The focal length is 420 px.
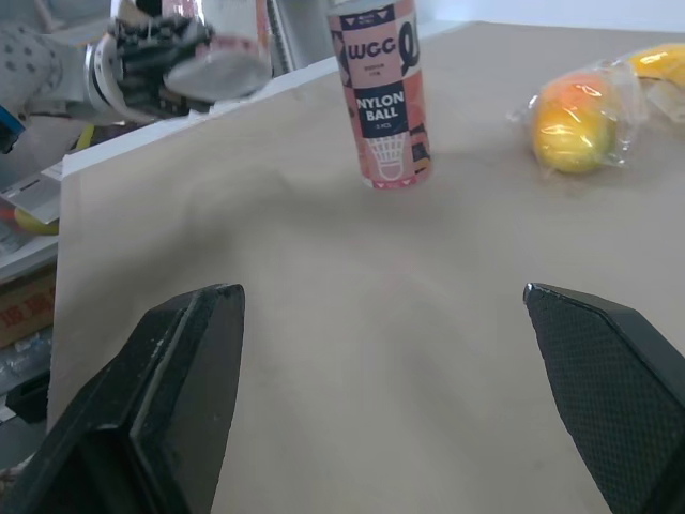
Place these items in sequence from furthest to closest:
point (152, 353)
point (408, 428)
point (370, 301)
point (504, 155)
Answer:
point (504, 155) > point (370, 301) > point (408, 428) > point (152, 353)

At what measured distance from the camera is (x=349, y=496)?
0.582ft

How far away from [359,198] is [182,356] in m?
0.320

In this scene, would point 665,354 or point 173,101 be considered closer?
point 665,354

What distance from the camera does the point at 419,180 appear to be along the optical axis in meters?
0.377

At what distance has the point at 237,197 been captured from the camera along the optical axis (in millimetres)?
424

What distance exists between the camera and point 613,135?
1.032 feet

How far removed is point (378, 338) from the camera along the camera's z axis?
0.243 metres

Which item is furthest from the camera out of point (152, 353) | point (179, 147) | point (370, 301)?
point (179, 147)

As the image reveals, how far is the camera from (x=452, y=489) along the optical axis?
0.169 metres

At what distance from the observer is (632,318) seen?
73mm

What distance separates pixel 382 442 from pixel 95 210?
1.435 ft

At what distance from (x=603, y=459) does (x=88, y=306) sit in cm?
36.4

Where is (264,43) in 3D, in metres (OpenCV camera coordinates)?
(-0.055, -0.150, 0.294)

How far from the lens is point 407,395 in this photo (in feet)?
0.689

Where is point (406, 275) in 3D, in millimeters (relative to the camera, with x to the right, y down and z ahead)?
(42, 12, 281)

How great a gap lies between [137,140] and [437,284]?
57.6cm

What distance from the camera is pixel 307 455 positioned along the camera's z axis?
197mm

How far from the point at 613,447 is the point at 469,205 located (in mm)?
277

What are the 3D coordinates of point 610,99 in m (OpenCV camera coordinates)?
(0.212, -0.126, 0.330)

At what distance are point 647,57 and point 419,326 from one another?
0.377 meters

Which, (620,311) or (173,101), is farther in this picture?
(173,101)

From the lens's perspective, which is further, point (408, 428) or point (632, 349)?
point (408, 428)
